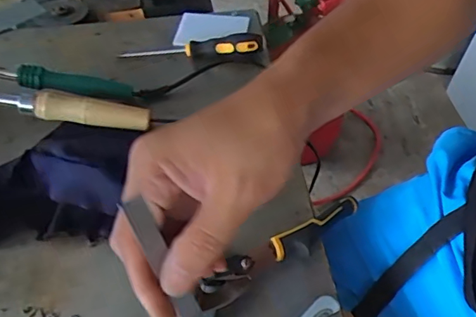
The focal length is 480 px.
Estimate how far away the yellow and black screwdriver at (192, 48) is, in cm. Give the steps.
Edges: (119, 55), (263, 46)
Physical span parallel to the image plane ≈ 19.8 cm
Apparent span = sqrt((263 - 119)^2 + (55 - 46)^2) = 144 px
Distance from the camera = focal length * physical span / apparent span = 480 * 19.8 / 144 = 66.0 cm
